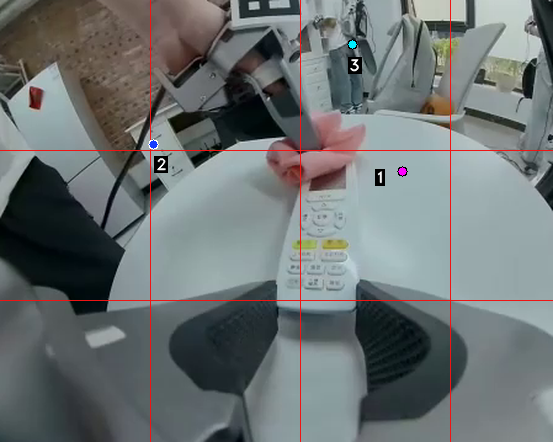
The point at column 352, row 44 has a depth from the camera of 1.510 m.
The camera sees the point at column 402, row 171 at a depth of 0.164 m.
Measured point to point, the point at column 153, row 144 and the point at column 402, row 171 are 1.600 m apart.
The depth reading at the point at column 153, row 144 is 1.246 m.
